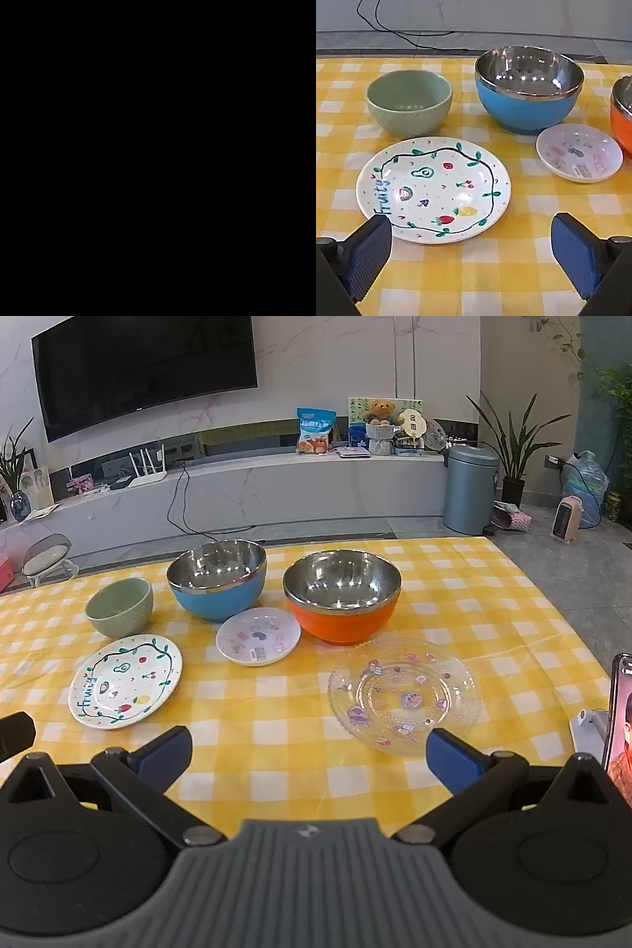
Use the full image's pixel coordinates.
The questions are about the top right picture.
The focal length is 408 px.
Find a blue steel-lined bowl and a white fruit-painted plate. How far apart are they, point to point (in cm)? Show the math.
Blue steel-lined bowl: pixel (527, 97), depth ~ 39.5 cm
White fruit-painted plate: pixel (433, 190), depth ~ 36.8 cm
Gap in the image plane ~ 12.4 cm
Depth gap = 39.5 - 36.8 = 2.7 cm
Distance = sqrt(gap in the image plane**2 + depth gap**2) = sqrt(12.4**2 + 2.7**2) = 12.7 cm
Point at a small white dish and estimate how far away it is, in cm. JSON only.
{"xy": [578, 152], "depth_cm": 42.4}
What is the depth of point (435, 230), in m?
0.33
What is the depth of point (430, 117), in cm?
40.6
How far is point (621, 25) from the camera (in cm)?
167.8
